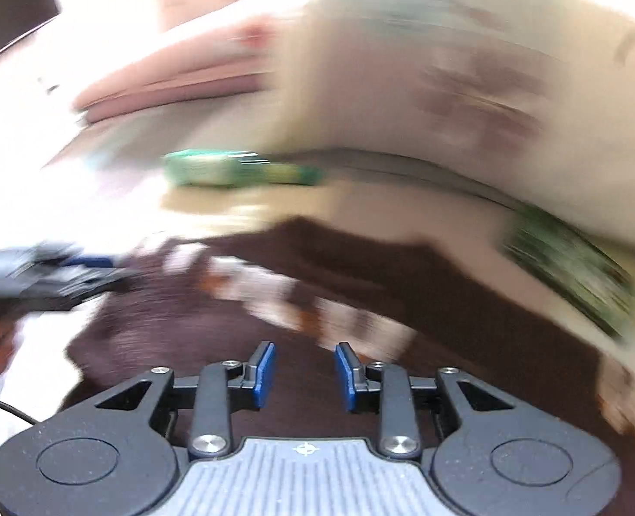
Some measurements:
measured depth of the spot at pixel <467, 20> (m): 0.19
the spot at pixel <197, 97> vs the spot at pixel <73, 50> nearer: spot at pixel <197, 97>
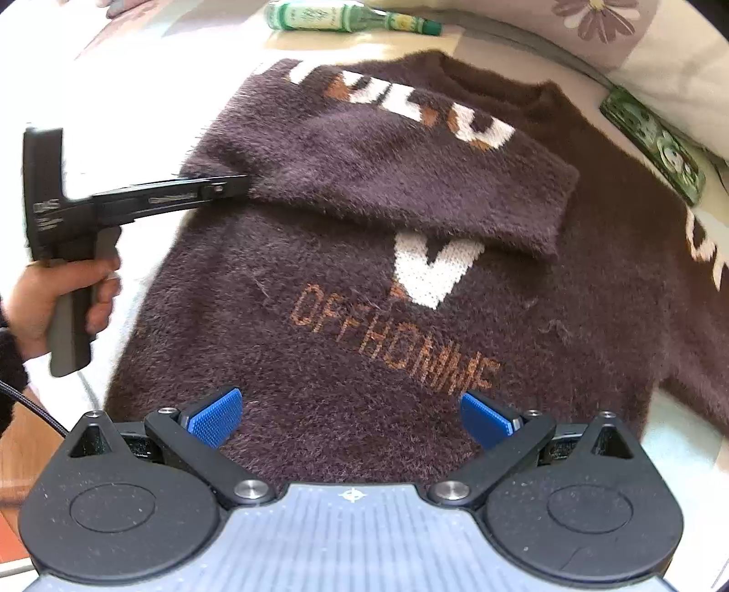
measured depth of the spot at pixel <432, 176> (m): 0.25
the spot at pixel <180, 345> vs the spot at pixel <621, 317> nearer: spot at pixel <621, 317>
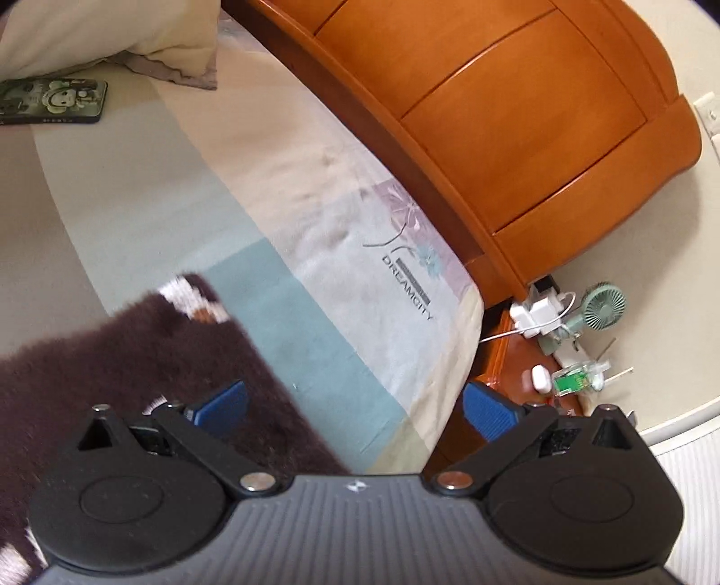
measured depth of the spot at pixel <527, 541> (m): 0.04
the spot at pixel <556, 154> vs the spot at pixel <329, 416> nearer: spot at pixel <329, 416>
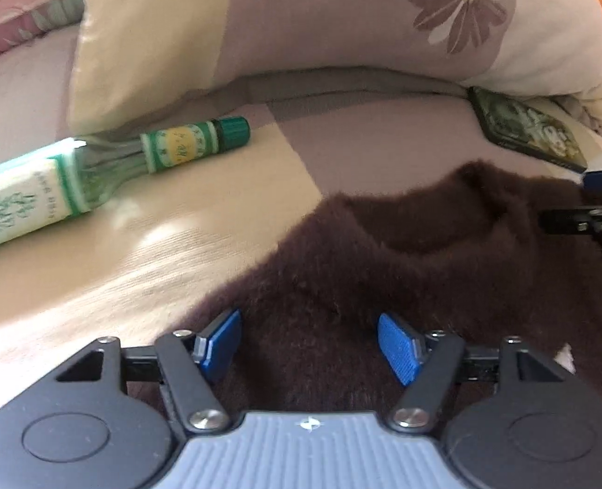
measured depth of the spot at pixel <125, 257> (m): 0.17
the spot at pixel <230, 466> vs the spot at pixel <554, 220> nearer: spot at pixel <230, 466>
